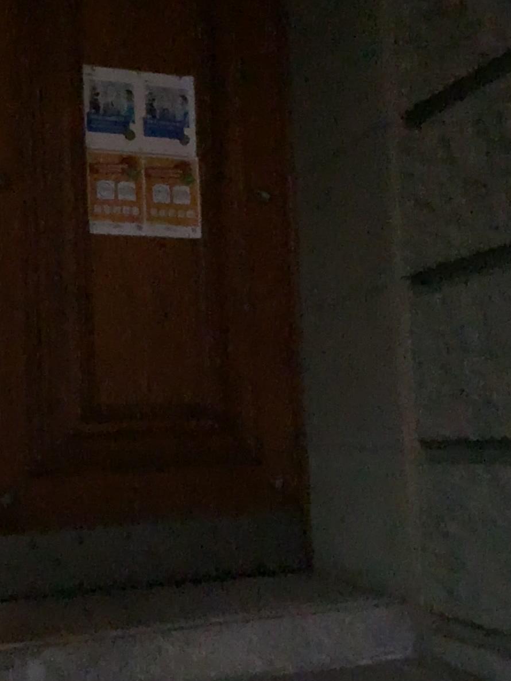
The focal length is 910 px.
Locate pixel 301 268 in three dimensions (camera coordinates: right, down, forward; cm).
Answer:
(17, -27, 340)

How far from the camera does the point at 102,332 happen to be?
315cm

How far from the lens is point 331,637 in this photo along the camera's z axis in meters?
2.59

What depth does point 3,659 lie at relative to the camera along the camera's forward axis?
2274 mm

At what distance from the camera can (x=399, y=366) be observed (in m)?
2.85

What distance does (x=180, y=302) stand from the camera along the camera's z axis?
3.28 metres

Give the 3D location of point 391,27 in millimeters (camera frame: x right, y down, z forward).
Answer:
(426, -989, 2932)

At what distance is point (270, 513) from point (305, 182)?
1.21 m

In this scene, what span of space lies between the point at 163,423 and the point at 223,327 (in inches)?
16.7

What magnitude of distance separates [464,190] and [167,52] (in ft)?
4.44

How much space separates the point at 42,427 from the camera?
3015 mm

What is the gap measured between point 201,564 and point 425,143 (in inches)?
62.0

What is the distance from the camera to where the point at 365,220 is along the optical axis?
3043 mm

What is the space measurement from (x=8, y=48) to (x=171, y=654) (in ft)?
6.85

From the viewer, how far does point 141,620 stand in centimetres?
253

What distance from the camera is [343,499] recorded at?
316 cm

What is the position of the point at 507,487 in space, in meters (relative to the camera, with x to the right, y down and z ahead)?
(0.66, 0.39, 2.44)

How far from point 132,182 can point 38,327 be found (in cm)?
64
